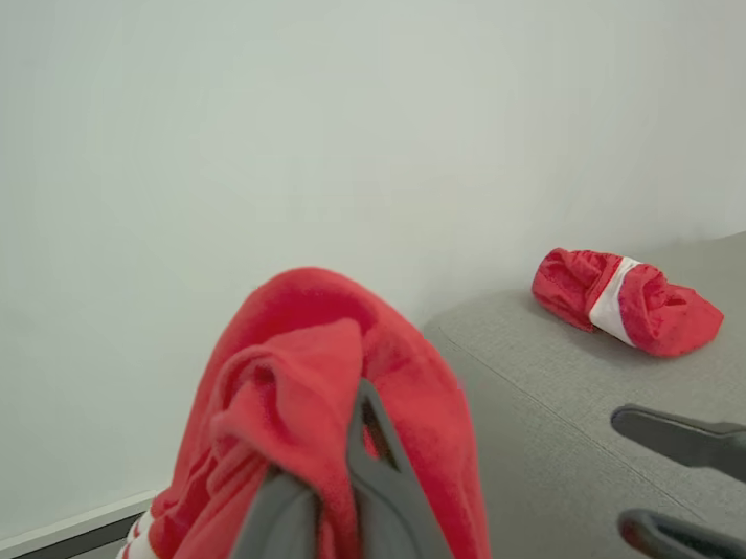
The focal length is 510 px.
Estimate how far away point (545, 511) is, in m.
0.511
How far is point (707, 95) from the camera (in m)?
0.942
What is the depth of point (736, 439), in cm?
14.6
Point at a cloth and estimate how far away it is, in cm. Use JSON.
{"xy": [604, 290], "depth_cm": 55.6}
